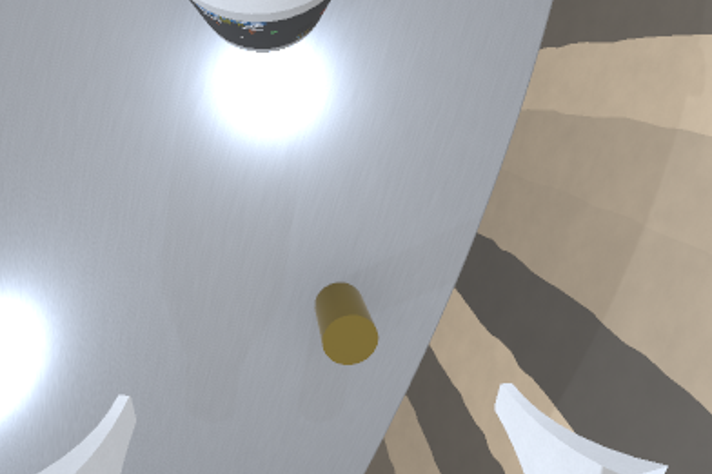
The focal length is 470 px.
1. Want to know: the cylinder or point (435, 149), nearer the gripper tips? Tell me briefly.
Between the cylinder and point (435, 149), the closer to the fingers is the cylinder.
